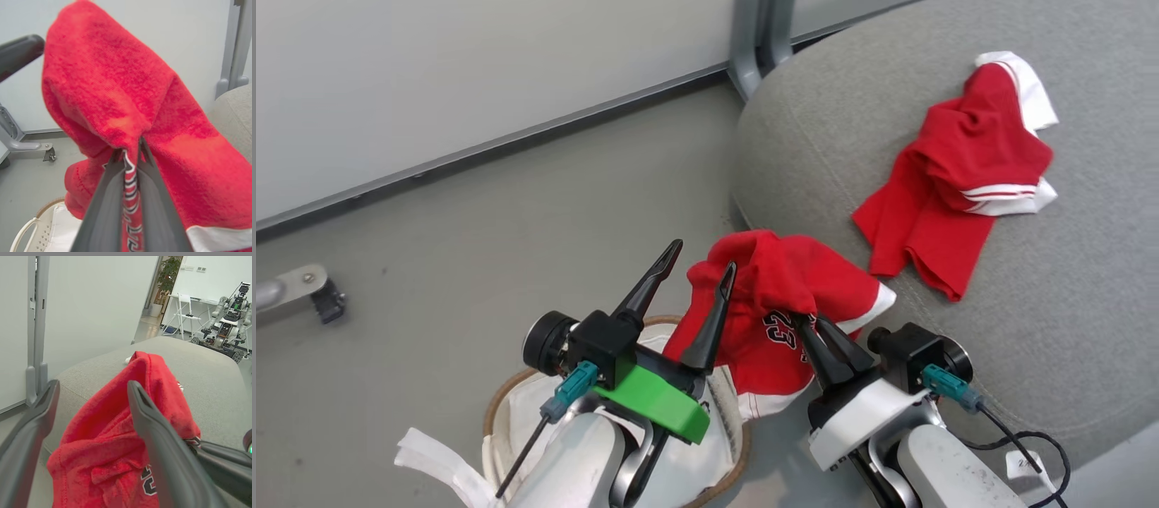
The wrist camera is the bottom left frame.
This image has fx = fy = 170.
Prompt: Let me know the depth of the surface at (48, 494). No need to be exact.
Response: About 48 centimetres.

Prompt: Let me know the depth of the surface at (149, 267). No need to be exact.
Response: About 117 centimetres.

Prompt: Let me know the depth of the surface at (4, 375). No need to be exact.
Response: About 54 centimetres.

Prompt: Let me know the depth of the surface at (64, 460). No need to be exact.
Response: About 13 centimetres.

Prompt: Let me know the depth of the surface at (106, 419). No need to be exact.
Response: About 13 centimetres.

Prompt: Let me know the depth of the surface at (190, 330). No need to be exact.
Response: About 353 centimetres.

